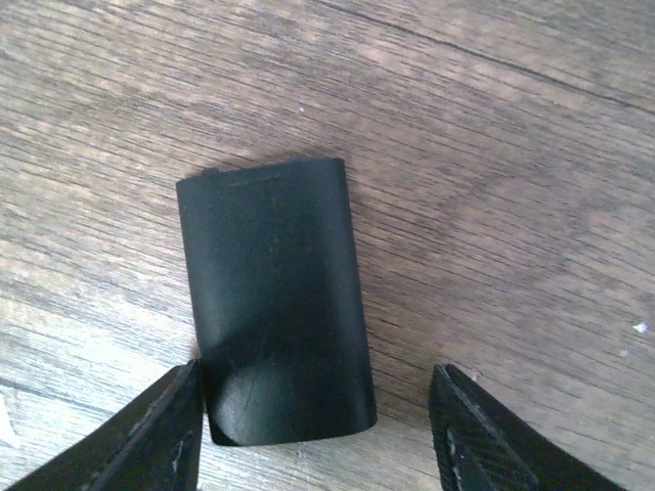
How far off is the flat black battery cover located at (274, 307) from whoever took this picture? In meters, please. roughly 0.088 m
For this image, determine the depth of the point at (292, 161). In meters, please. roughly 0.093 m
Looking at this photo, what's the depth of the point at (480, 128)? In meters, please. roughly 0.090 m
